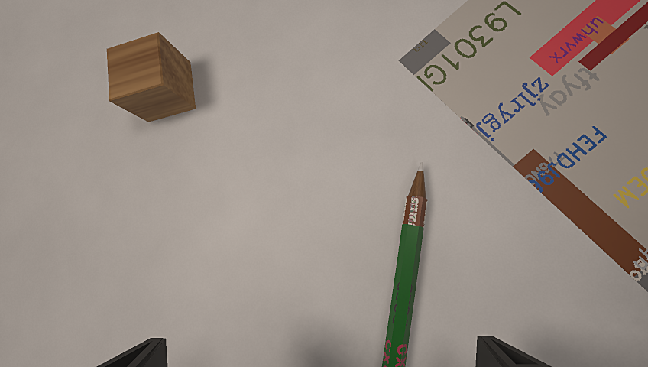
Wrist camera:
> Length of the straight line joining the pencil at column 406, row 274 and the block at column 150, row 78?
15 cm
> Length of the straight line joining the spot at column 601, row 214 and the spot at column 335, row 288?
12 cm
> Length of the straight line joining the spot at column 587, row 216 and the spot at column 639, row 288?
3 cm
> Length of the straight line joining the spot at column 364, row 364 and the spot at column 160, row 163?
14 cm
